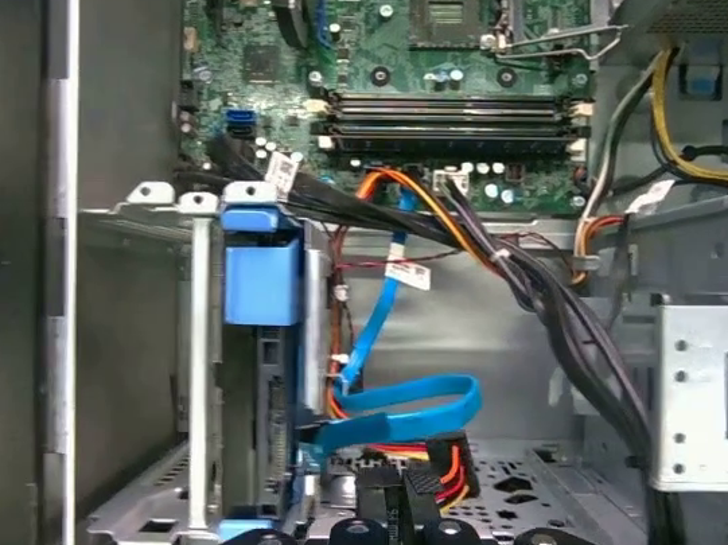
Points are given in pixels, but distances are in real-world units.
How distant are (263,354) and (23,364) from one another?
0.07 meters

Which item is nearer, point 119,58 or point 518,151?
point 119,58

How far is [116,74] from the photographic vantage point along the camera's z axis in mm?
221

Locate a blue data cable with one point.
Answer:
[407,424]

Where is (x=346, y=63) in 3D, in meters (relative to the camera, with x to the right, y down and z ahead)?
(-0.010, -0.124, 0.321)

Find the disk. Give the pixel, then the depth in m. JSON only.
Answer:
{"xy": [276, 403], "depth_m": 0.184}

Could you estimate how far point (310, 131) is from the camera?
0.993 ft

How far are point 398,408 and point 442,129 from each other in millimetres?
170

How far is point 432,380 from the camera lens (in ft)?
0.69

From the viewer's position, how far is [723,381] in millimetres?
171

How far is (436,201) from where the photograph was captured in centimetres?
26.8

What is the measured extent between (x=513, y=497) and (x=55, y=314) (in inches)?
8.80

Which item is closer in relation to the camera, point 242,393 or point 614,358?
point 242,393

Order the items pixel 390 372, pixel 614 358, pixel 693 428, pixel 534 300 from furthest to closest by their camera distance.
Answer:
pixel 390 372, pixel 534 300, pixel 614 358, pixel 693 428

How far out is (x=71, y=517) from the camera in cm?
17.0

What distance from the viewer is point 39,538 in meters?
0.16

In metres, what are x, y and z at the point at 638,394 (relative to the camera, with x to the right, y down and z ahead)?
(0.109, 0.049, 0.211)

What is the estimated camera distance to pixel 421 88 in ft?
1.05

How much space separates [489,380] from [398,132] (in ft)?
0.53
